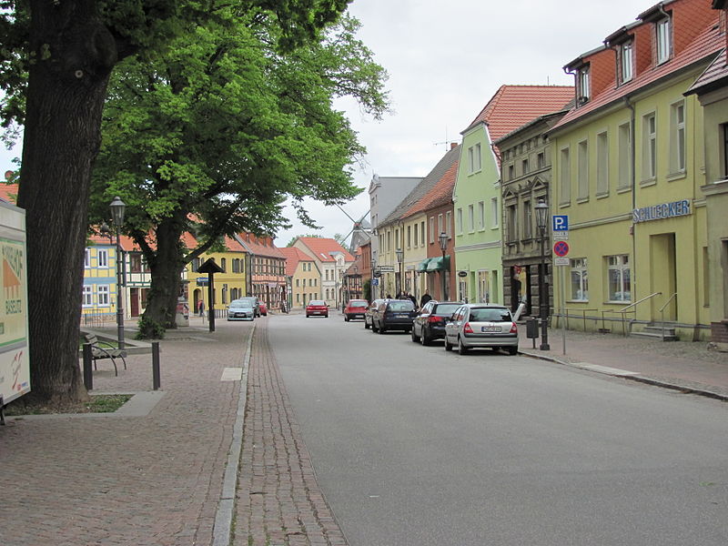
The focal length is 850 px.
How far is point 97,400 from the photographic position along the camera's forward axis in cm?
1309

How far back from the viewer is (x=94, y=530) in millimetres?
5934

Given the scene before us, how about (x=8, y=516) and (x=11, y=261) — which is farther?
(x=11, y=261)

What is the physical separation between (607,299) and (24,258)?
23382 mm

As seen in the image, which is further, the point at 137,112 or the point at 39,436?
the point at 137,112

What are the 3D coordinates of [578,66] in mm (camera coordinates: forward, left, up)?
(32750, -8256, 7941)

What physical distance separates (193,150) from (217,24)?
51.0 ft

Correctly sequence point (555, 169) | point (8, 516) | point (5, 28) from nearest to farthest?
point (8, 516) < point (5, 28) < point (555, 169)

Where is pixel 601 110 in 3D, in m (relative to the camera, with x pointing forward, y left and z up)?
(29.56, -8.24, 5.65)

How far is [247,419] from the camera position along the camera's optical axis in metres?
11.8

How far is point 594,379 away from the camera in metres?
16.8

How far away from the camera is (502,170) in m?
41.8

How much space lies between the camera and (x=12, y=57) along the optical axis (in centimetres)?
1322

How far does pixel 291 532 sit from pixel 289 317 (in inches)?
2791

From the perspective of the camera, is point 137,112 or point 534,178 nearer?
point 137,112

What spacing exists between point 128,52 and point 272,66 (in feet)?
62.7

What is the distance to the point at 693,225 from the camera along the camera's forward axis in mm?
23953

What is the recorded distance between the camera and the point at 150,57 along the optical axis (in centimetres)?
1284

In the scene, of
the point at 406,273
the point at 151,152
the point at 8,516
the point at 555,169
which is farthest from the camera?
the point at 406,273

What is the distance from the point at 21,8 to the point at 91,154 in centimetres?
305

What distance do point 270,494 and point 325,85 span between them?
27.9 meters

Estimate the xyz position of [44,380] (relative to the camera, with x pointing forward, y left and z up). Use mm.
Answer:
(12016, 4521, -1524)

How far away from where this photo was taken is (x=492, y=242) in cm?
4394
